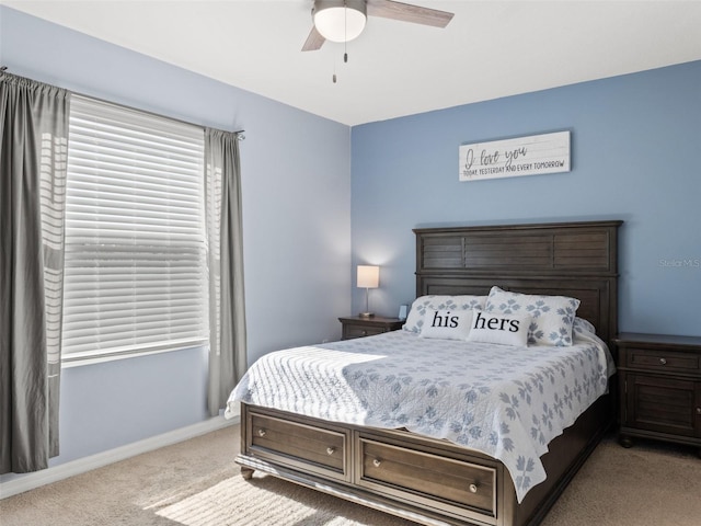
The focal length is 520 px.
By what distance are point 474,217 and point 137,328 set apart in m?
2.96

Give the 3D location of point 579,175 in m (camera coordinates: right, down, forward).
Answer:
(1.85, -0.70, 4.21)

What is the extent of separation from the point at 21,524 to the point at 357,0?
3.07 metres

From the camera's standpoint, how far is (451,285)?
4.75 metres

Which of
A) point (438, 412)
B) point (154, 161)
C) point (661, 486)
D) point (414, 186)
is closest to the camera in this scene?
point (438, 412)

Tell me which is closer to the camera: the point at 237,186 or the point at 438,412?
the point at 438,412

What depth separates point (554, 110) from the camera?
14.1 ft

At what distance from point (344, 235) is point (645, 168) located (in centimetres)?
278

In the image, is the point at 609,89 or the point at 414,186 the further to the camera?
the point at 414,186

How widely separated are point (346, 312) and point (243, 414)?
7.91ft

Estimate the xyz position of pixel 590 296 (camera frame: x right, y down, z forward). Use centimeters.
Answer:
(188, 26, 408)

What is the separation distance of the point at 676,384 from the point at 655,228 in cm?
116

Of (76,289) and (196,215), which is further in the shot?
(196,215)

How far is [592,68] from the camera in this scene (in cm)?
386

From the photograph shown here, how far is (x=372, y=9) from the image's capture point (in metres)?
2.62

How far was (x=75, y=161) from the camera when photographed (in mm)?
3238

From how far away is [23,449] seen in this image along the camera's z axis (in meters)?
2.88

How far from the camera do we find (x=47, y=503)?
280 cm

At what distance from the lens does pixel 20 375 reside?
2.88 meters

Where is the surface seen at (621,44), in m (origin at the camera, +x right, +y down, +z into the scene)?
(1.78, -1.43, 3.42)

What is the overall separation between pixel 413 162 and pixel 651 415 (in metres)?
2.92

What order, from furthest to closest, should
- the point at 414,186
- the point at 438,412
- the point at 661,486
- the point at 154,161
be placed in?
the point at 414,186
the point at 154,161
the point at 661,486
the point at 438,412

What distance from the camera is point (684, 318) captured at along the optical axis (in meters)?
3.78
